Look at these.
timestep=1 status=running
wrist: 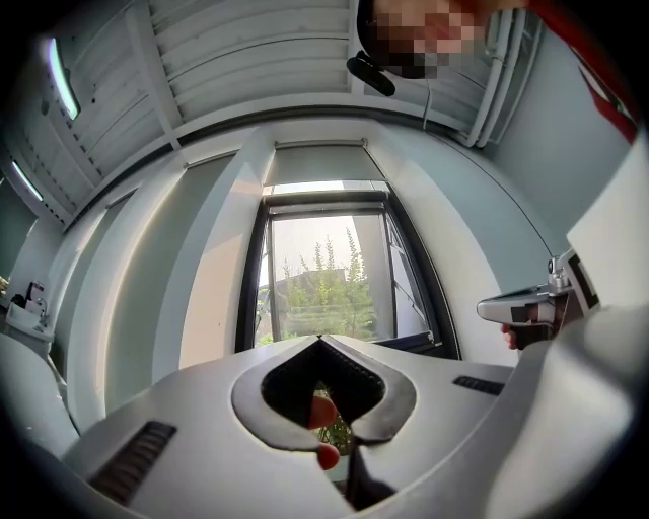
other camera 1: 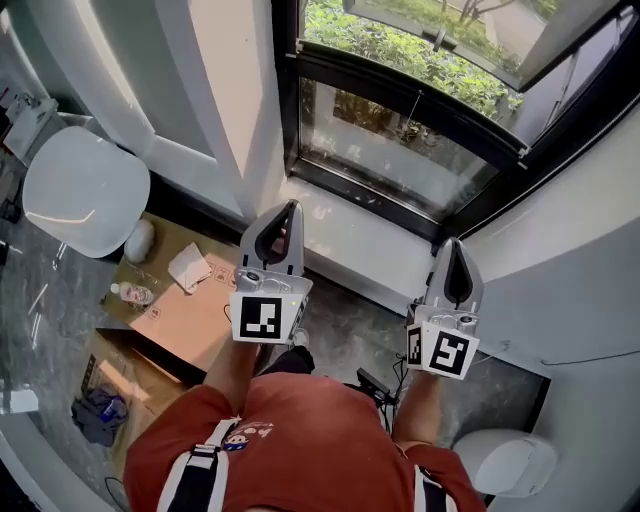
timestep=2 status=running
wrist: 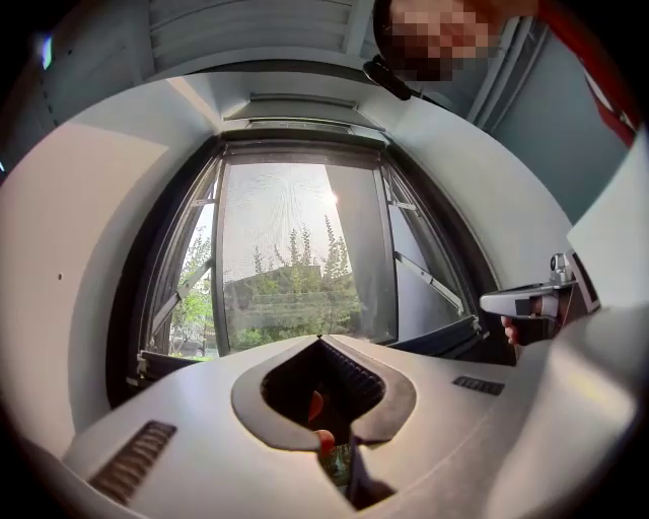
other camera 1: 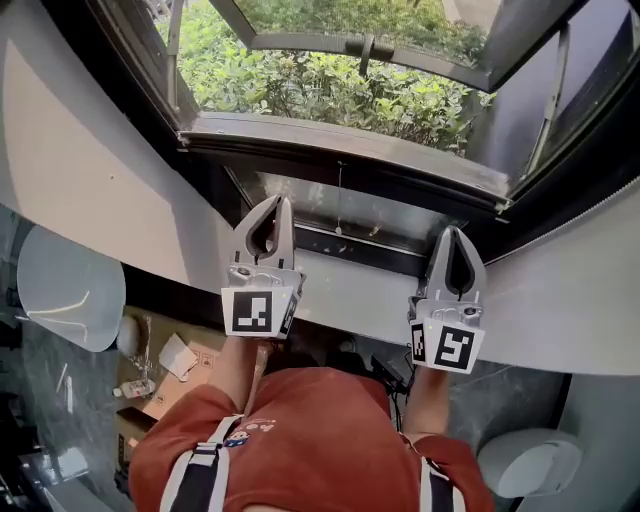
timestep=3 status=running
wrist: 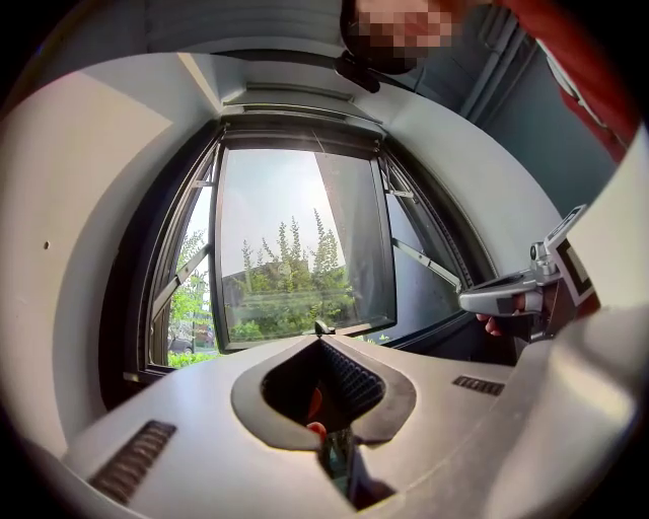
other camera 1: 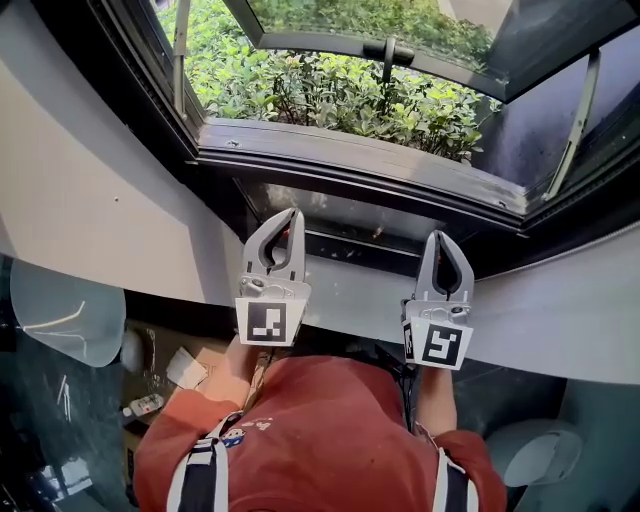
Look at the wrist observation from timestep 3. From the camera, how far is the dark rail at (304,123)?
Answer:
47.8cm
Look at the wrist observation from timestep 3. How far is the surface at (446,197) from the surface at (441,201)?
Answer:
2.2cm
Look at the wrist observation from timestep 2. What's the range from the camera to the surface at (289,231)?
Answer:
55.7cm
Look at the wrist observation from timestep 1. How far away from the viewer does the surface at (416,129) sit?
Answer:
100.2cm
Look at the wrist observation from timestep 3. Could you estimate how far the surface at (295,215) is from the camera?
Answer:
55.1cm
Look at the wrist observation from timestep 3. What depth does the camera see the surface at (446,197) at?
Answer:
37.9cm
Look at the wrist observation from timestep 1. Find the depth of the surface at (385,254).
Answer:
85.6cm
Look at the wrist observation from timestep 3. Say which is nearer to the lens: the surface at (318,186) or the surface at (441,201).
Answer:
The surface at (441,201)
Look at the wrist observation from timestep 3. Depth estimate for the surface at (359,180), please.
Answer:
63.9cm
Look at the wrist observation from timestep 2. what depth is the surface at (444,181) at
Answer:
36.7cm
